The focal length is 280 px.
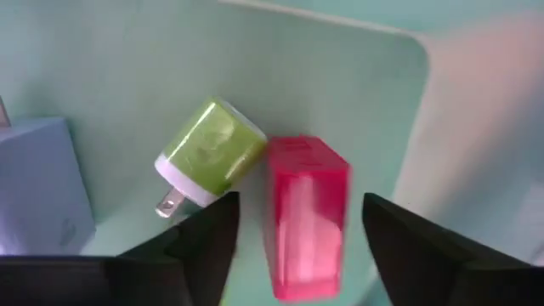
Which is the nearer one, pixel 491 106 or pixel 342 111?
pixel 342 111

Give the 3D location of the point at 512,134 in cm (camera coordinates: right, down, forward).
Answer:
(14.8, -1.3, 17.0)

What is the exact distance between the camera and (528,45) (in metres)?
0.15

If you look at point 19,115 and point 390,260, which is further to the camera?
point 19,115

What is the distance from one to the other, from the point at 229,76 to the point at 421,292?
0.11 metres

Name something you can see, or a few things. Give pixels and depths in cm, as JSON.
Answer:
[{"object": "pale lavender block", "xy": [38, 182], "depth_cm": 9.3}, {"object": "green plug adapter", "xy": [208, 157], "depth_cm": 10.0}]

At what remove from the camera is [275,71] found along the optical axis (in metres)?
0.13

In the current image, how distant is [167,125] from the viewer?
0.416 feet

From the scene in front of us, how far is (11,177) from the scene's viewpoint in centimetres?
8.2

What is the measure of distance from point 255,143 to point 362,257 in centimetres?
12.1

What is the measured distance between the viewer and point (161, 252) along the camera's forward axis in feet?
0.20

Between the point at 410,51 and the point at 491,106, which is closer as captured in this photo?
the point at 410,51

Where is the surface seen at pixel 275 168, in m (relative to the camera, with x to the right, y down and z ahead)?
(0.000, 0.004, 0.092)

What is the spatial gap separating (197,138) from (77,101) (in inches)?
2.43

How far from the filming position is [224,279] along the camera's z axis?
8.8cm

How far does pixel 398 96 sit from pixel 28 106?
171mm

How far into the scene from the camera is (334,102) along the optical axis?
0.454 ft

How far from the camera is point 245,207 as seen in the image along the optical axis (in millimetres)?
145
